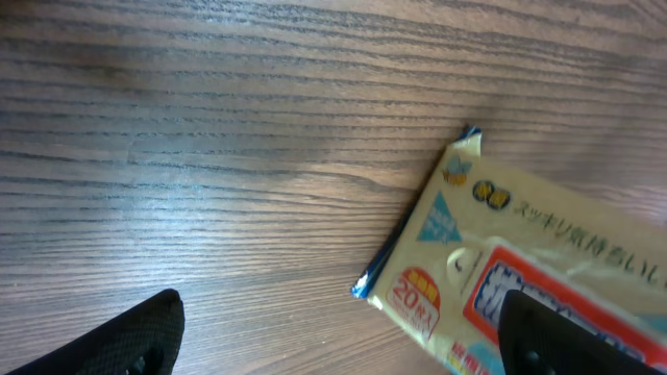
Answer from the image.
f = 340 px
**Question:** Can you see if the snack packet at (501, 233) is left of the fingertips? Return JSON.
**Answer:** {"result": false}

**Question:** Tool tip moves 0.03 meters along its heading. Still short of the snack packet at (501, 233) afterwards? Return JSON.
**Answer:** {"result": true}

